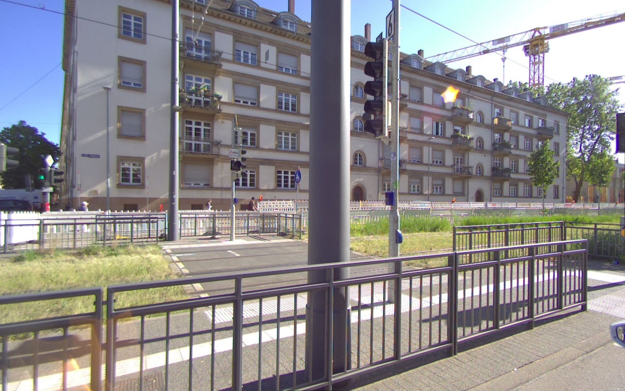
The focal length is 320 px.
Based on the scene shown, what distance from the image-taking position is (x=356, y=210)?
16943mm

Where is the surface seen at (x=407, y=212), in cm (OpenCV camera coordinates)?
(536, 83, 1860)

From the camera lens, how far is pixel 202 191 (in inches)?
935

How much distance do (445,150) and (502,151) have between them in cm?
1106

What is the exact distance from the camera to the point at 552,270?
6705 mm

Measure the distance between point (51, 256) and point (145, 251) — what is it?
2154 millimetres

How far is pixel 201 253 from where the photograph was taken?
8.86 m

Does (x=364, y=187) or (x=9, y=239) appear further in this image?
(x=364, y=187)

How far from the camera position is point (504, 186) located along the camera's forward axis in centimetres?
4309

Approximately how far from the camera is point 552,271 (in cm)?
665

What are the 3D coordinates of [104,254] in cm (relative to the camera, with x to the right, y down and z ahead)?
(-539, 140, 823)

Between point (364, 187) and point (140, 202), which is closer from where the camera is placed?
point (140, 202)

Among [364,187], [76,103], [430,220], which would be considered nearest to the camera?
[430,220]

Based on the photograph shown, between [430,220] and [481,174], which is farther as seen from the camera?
[481,174]

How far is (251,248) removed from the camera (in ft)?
32.5

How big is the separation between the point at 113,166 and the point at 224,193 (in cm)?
743

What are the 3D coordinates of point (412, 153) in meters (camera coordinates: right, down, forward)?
(10.55, -4.59, 34.69)

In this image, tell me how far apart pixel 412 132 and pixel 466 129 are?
9.12 meters

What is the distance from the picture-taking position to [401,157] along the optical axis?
32.5 metres

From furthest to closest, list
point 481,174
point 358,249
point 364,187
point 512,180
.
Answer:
1. point 512,180
2. point 481,174
3. point 364,187
4. point 358,249

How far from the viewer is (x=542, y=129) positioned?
46.4 metres

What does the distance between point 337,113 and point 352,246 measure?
8006mm

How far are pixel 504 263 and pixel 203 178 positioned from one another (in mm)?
20944
